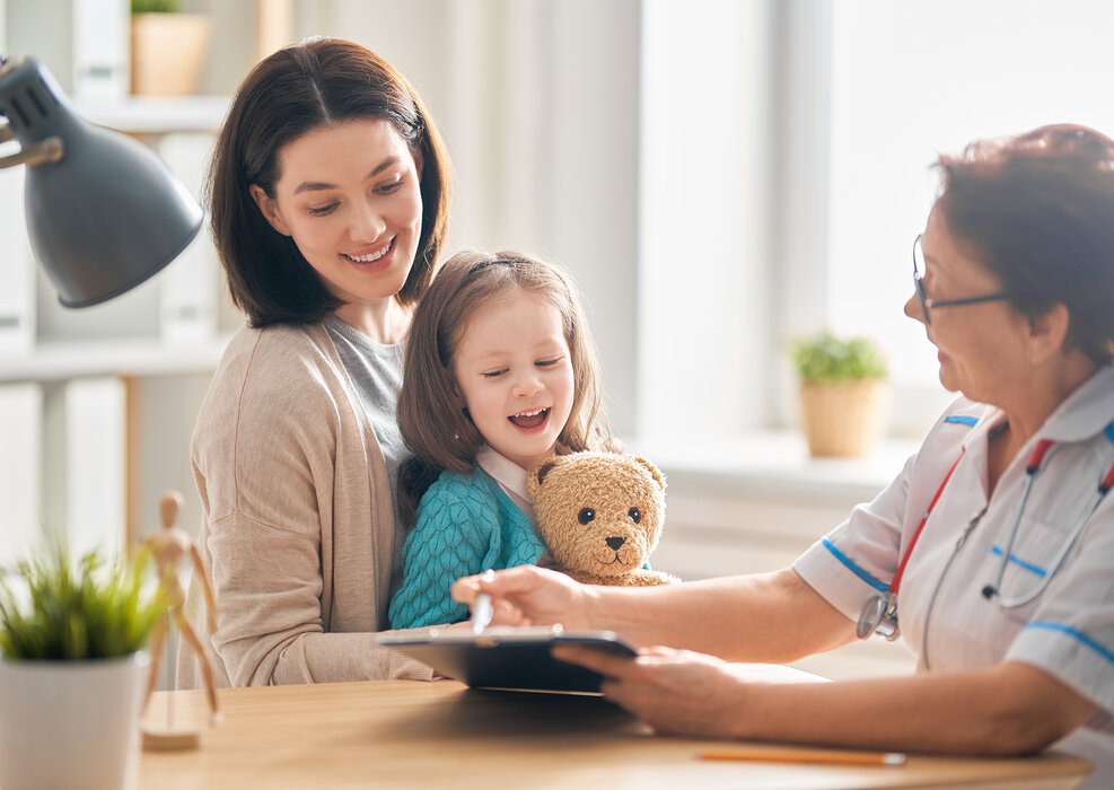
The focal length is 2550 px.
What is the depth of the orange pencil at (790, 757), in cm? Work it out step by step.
Edges: (699, 753), (907, 760)
Real size across the line of sight: about 17.2 cm
Size in pixels = sqrt((907 - 699)^2 + (760 - 753)^2) = 208 px
Depth = focal length * real size / size in pixels = 2550 * 17.2 / 208 = 210.9 cm
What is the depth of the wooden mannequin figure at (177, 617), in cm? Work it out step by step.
Edges: (177, 493), (175, 752)
Real size across the line of sight: about 21.3 cm
Size in pixels = sqrt((177 - 175)^2 + (752 - 493)^2) = 259 px
Depth = focal length * real size / size in pixels = 2550 * 21.3 / 259 = 209.7 cm
